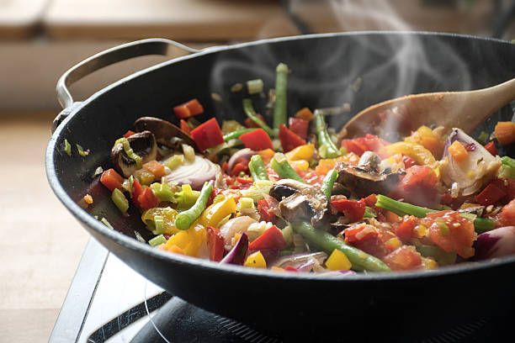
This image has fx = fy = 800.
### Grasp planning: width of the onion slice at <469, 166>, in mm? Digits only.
36

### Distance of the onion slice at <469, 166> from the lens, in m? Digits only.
0.482

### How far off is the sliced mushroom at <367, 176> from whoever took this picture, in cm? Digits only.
46.8

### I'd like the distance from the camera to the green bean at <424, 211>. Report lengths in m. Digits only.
0.455

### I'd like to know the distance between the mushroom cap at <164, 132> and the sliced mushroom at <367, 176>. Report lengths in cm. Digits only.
13.9

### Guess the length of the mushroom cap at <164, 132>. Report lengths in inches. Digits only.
1.7

